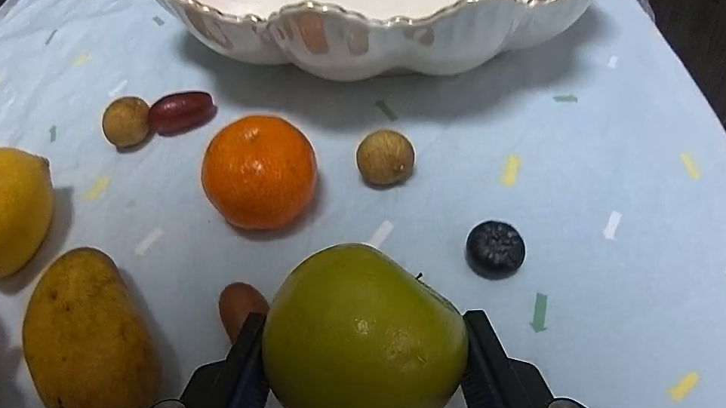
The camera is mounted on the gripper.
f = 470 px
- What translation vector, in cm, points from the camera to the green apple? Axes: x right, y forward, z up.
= (0.0, 8.6, -3.0)
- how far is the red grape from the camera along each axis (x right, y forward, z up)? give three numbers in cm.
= (-8.9, 21.3, 4.3)
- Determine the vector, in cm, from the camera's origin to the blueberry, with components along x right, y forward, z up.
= (4.7, 16.1, -1.7)
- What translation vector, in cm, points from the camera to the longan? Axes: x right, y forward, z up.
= (0.7, 18.1, 1.6)
